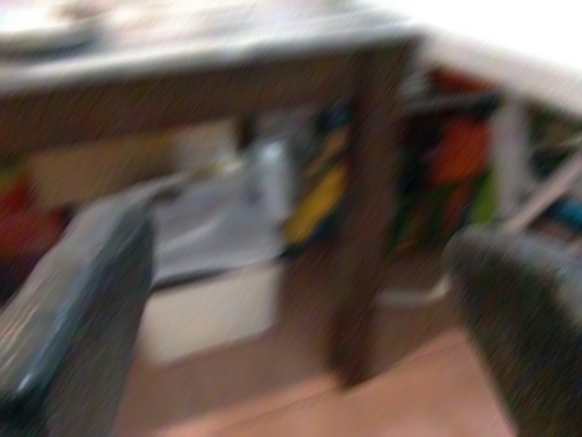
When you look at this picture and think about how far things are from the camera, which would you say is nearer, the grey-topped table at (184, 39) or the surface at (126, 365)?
The surface at (126, 365)
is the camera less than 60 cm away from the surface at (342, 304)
Nope
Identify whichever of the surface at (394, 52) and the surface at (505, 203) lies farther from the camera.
The surface at (505, 203)
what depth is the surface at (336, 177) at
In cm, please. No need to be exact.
Roughly 107 cm
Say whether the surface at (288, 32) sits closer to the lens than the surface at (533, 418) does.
Nope
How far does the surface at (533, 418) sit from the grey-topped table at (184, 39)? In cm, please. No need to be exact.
Roughly 57 cm
